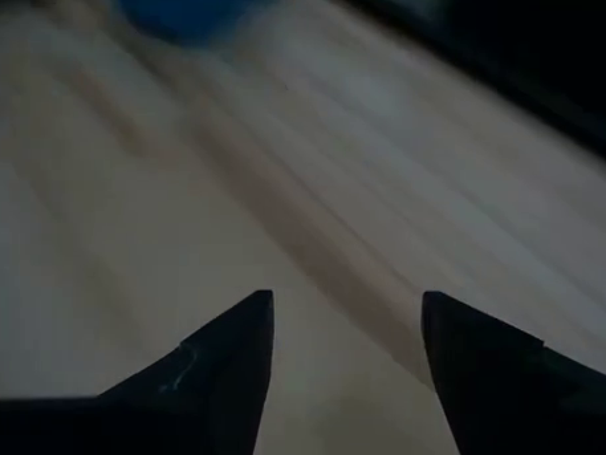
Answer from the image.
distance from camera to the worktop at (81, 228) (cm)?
33.5 cm
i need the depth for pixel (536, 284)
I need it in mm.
307 mm
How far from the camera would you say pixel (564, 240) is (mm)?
330 mm
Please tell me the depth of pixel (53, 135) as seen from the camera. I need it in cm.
39.3 cm
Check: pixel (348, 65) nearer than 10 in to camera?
No
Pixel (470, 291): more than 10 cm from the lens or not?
Yes
